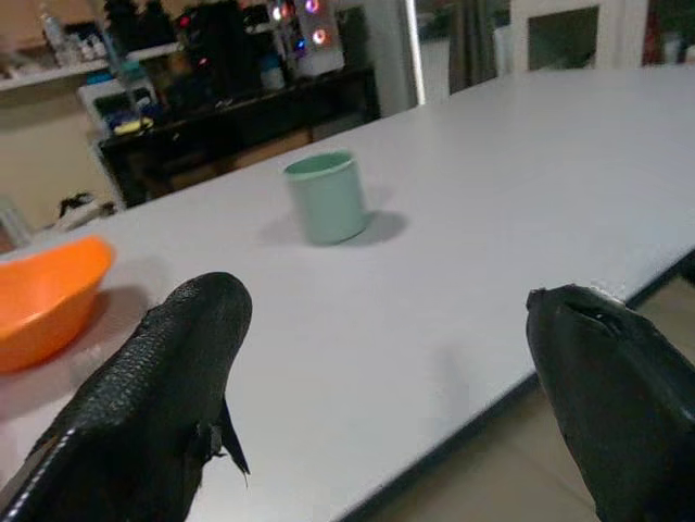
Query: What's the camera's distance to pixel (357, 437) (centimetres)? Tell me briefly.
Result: Somewhere near 24.8 cm.
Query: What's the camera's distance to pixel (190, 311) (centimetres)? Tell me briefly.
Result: Somewhere near 7.6 cm.
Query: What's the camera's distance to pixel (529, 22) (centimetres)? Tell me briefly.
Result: Somewhere near 130.8 cm.
